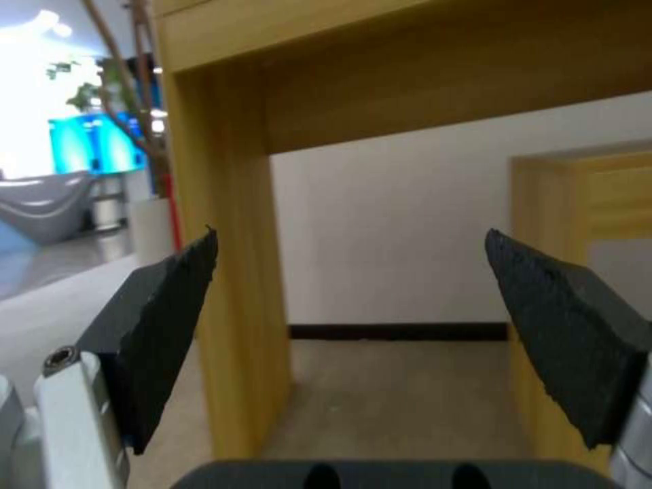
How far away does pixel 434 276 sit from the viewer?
1247mm

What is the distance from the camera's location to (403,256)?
4.183 ft

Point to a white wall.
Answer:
[386,237]

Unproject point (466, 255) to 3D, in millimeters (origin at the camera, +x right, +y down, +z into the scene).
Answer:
(506, 31, 1197)

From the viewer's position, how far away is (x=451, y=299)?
1237 millimetres

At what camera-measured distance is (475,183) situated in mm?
1153

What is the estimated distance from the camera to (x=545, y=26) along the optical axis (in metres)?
0.779

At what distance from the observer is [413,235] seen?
4.108 ft

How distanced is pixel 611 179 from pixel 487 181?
700 mm

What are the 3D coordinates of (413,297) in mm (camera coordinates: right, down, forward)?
(335, 157, 1285)

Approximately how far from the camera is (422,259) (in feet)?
4.105

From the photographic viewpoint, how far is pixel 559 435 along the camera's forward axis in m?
0.585
